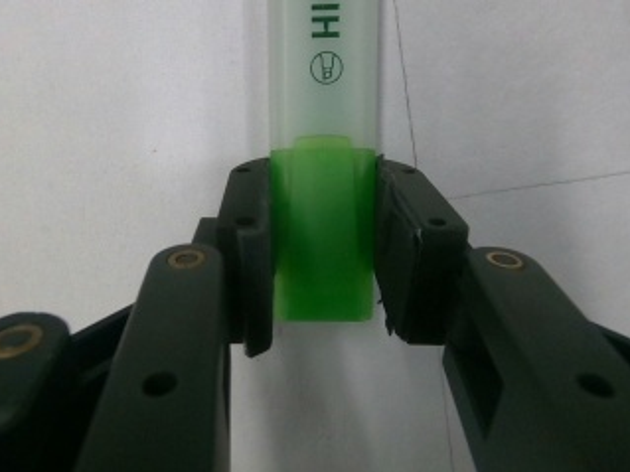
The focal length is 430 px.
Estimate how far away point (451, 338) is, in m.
0.08
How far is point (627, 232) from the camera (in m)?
0.10
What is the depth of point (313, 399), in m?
0.11
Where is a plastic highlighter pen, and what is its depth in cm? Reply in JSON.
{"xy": [322, 32], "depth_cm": 9.1}
